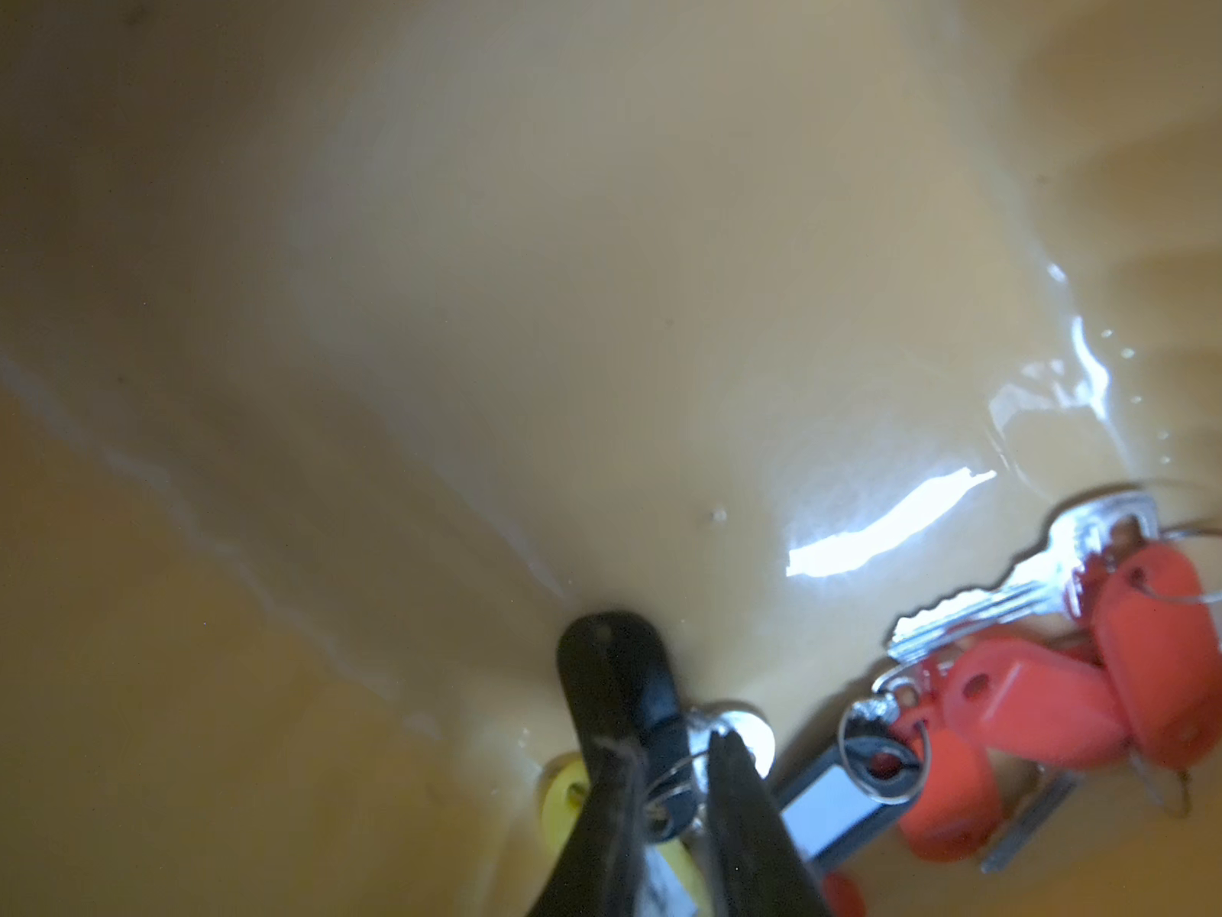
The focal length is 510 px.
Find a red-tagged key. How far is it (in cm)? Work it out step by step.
Pixel: (1165, 663)
Endpoints: (1109, 677), (1218, 638)
Span in pixels = sqrt((1218 - 1109)**2 + (677 - 638)**2) = 116 px
Real span ~ 2.3 cm
Distance = focal length * real span / span in pixels = 510 * 2.3 / 116 = 10.1 cm
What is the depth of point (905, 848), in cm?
11.9
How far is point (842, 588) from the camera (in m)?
0.098
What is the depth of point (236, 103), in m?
0.073
